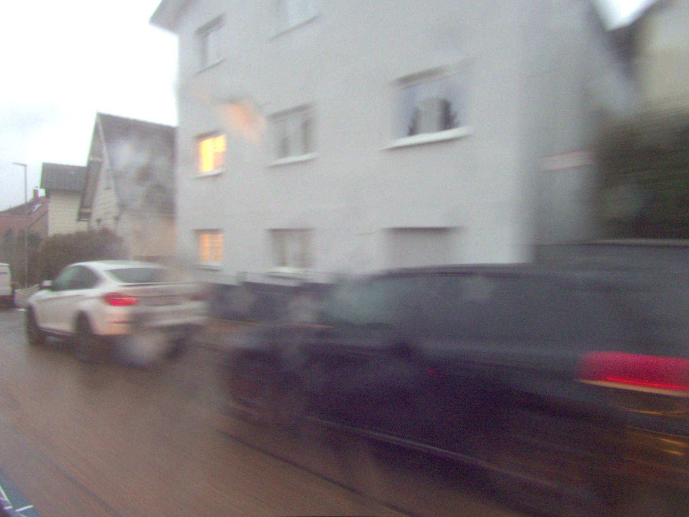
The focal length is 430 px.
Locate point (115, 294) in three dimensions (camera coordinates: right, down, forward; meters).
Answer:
(-3.45, 0.53, 6.35)

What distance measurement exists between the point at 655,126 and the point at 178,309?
6840mm

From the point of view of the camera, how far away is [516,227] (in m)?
6.45

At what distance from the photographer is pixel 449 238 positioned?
7.32 meters

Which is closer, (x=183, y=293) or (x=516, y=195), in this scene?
(x=516, y=195)

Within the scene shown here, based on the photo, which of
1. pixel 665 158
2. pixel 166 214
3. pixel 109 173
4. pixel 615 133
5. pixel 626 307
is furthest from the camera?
pixel 109 173

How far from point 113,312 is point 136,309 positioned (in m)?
0.32

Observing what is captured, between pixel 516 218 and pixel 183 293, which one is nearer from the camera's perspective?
pixel 516 218

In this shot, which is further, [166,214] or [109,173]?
[109,173]

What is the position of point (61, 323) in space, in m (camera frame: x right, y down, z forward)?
(-4.87, 1.09, 7.25)

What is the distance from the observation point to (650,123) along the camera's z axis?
489 cm

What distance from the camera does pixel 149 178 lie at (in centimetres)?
1941

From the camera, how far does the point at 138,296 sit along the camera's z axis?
6464mm

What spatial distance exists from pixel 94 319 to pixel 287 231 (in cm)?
456

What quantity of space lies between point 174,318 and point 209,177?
5.87 meters

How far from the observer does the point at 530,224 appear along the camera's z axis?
6.45 metres

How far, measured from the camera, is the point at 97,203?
2143 centimetres

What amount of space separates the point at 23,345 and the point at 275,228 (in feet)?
18.4

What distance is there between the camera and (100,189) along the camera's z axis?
69.2 ft

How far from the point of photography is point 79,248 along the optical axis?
16.5 meters

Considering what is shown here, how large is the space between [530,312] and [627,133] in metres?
3.72

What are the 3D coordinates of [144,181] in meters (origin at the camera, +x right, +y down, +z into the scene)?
(-9.09, -3.41, 19.13)

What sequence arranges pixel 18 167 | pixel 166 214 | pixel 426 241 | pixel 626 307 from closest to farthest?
pixel 626 307 → pixel 426 241 → pixel 166 214 → pixel 18 167
